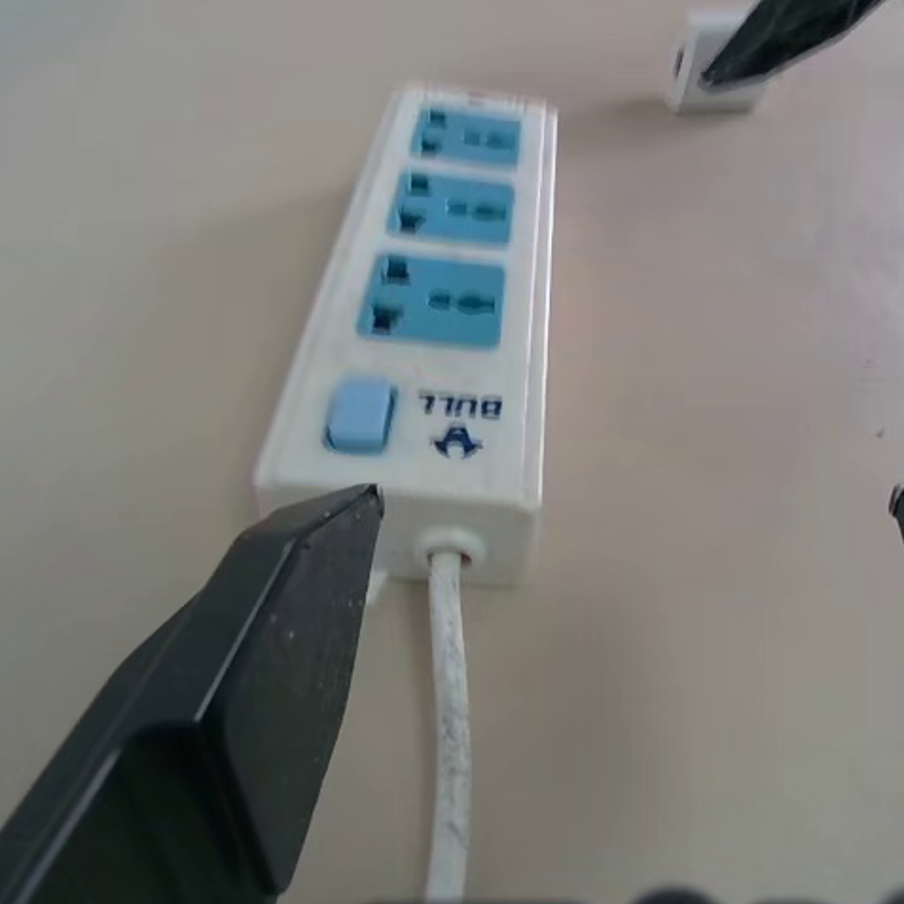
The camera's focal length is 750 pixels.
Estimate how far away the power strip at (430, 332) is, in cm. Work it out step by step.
Real span: about 5.4 cm
Opposite edges: (312, 315), (545, 350)
Span in pixels = sqrt((545 - 312)^2 + (350 - 315)^2) = 236 px
Depth = focal length * real span / span in pixels = 750 * 5.4 / 236 = 17.2 cm
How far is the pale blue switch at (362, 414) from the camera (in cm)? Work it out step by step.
Real span: about 1.2 cm
Opposite edges: (331, 409), (390, 419)
Span in pixels = sqrt((390 - 331)^2 + (419 - 409)^2) = 60 px
Depth = focal length * real span / span in pixels = 750 * 1.2 / 60 = 15.0 cm
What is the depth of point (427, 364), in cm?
16.6
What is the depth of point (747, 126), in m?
0.333
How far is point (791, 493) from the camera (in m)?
0.202
